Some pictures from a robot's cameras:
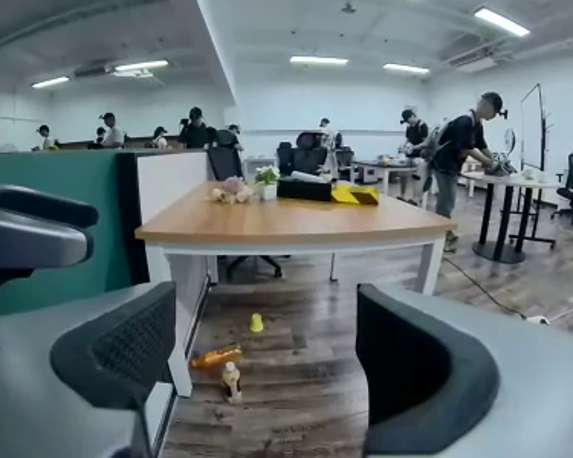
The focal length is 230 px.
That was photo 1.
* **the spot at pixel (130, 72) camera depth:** 3.6m
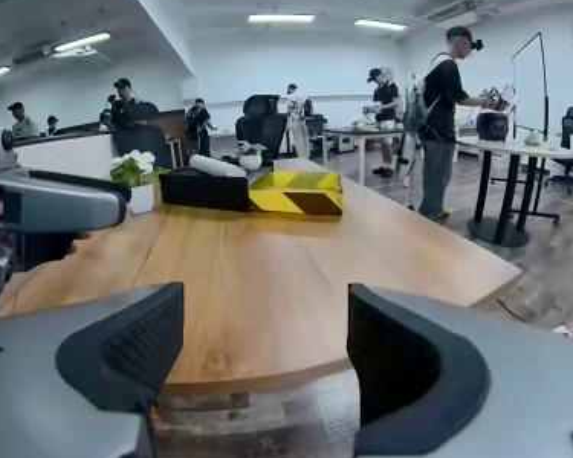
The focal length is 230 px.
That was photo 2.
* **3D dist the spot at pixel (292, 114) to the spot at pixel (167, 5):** 2.9m
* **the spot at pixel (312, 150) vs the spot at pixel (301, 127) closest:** the spot at pixel (301, 127)
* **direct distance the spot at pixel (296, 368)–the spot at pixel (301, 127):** 4.6m
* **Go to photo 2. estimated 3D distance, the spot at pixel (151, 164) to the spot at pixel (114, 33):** 5.1m
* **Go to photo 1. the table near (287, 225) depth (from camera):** 0.7m
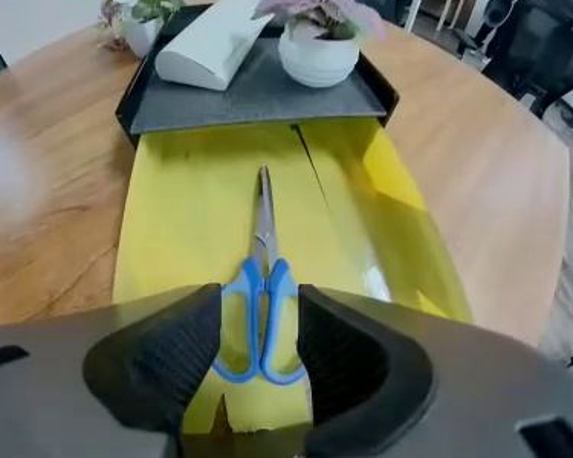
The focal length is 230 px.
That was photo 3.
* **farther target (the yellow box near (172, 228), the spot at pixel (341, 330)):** the yellow box near (172, 228)
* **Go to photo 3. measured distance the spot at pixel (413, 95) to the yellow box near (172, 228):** 0.4m
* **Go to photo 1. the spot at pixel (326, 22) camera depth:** 3.2m
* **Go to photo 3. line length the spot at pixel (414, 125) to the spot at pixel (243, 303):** 0.3m
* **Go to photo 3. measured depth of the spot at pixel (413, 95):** 0.3m
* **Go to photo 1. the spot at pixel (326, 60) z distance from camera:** 4.0m
